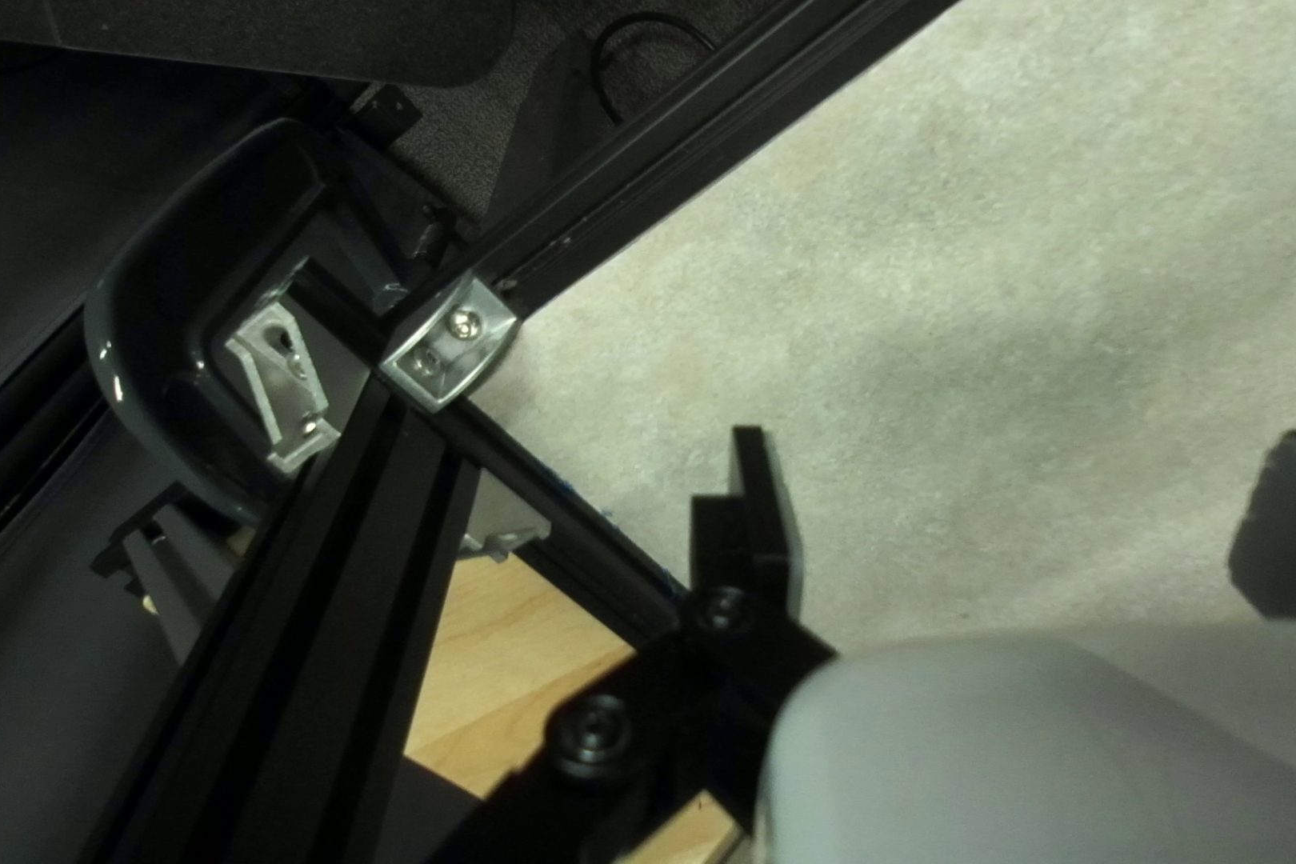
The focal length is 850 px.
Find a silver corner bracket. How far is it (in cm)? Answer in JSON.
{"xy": [450, 340], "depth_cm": 22.6}
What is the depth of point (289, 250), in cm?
28.9
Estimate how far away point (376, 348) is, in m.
0.22
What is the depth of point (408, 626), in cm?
18.6
